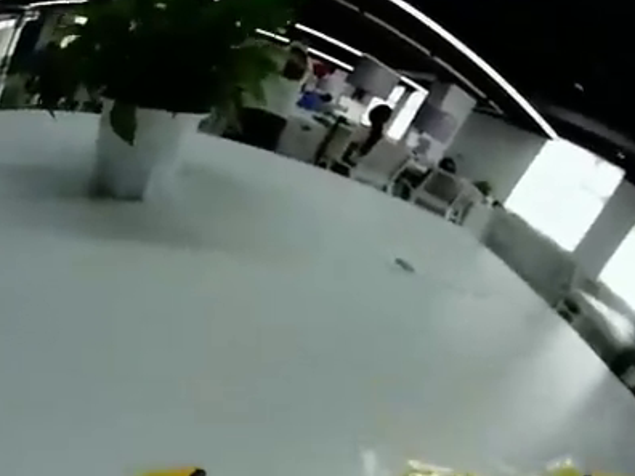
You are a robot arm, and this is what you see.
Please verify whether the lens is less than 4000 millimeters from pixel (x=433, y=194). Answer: Yep
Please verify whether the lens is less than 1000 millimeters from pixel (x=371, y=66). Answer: Nope
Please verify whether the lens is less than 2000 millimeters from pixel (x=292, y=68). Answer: Nope
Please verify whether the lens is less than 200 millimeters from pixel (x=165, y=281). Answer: Nope
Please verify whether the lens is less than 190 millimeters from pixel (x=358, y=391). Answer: Nope
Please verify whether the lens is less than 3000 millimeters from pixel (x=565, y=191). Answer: Nope
